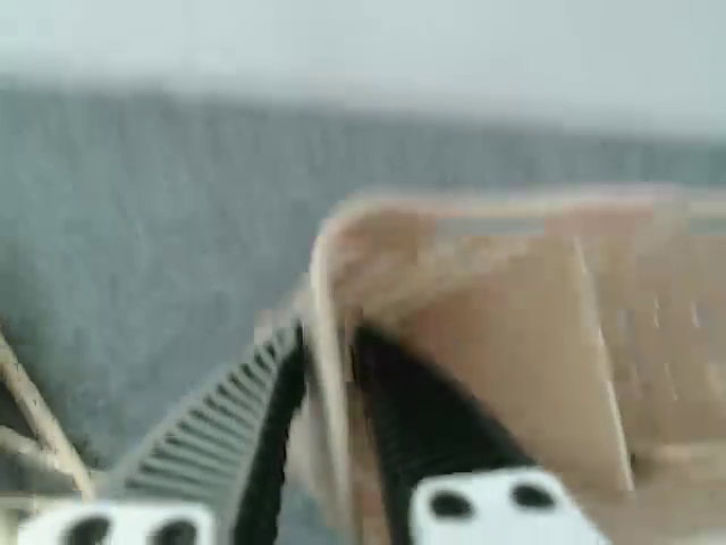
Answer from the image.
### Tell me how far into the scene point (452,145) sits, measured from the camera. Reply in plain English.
The image puts point (452,145) at a depth of 0.352 meters.

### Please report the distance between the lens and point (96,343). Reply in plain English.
In camera coordinates, point (96,343) has a depth of 0.236 meters.

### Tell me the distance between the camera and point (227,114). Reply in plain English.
The depth of point (227,114) is 0.312 meters.

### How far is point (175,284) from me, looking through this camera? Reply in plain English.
Point (175,284) sits 0.258 meters from the camera.

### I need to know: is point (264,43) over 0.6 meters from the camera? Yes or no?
No

